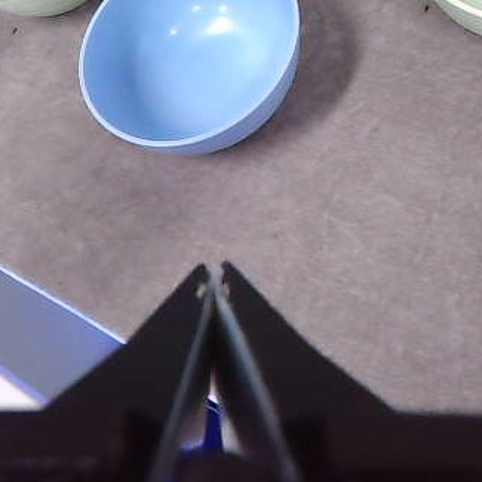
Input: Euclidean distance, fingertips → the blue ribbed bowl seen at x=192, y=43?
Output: About 12.7 inches
